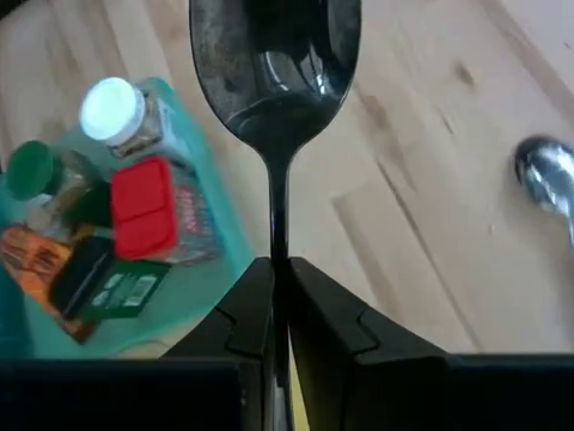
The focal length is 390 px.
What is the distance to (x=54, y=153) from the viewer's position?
26.0 centimetres

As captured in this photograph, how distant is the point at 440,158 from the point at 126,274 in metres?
0.249

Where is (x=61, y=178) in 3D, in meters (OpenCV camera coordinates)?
(-0.161, -0.026, 0.263)

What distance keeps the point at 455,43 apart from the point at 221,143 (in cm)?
20.2

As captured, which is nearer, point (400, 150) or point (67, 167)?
point (67, 167)

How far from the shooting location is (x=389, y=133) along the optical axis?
31.1cm

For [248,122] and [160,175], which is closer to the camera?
[248,122]

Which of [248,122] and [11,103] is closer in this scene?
[248,122]

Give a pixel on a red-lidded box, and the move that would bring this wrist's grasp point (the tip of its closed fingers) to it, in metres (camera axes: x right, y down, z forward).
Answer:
(145, 210), offset (-0.096, -0.022, 0.146)

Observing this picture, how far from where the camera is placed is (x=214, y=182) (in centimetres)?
31.7

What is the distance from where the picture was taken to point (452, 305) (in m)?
0.284

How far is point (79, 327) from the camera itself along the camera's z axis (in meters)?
0.340

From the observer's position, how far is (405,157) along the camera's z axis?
1.003 feet

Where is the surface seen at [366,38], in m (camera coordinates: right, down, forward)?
(0.065, -0.146, 0.328)

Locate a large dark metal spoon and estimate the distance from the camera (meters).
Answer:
(276, 60), 0.098 meters

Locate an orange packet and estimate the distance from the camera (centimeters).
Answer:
[31, 259], 33.9 centimeters

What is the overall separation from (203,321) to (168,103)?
0.255 m

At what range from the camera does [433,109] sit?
1.005 feet

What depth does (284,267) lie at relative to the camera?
10.4cm

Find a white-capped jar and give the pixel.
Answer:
(113, 108)

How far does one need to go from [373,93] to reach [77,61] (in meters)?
0.325
